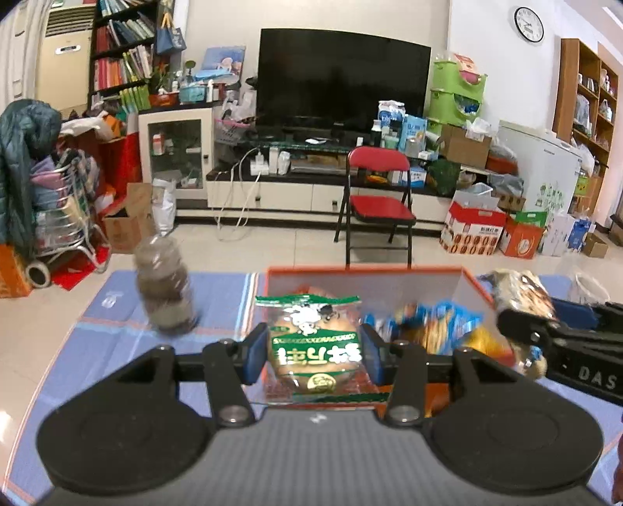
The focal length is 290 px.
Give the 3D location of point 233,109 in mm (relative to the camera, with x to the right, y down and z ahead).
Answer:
(-496, -844, 1440)

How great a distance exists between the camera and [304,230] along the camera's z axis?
1603mm

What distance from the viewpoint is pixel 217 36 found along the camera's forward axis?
4.974 feet

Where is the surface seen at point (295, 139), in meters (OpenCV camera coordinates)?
(-0.143, -0.668, 1.535)

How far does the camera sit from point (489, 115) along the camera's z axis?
5.821 ft

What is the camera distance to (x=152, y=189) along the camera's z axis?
133.4 cm

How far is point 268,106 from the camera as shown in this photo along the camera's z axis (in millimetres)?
1552

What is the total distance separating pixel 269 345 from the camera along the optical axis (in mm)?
132

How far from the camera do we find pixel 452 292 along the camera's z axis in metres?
0.417

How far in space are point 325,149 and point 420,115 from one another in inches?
25.99

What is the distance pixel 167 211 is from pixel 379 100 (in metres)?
1.372

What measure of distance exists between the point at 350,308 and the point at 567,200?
2357 millimetres

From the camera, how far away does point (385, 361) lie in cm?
10.0

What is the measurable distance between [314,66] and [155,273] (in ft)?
5.231

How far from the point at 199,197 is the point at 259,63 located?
34.81 inches

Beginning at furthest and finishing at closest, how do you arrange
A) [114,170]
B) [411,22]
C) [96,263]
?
[411,22] → [114,170] → [96,263]

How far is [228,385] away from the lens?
0.072 meters

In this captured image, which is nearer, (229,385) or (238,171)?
(229,385)

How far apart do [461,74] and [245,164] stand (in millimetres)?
1487

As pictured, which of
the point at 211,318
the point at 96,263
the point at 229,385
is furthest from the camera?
the point at 96,263

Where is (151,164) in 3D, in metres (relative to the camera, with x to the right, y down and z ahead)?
(-1.030, -0.568, 1.479)

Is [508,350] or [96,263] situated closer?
[508,350]

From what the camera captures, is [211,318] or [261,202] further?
[261,202]
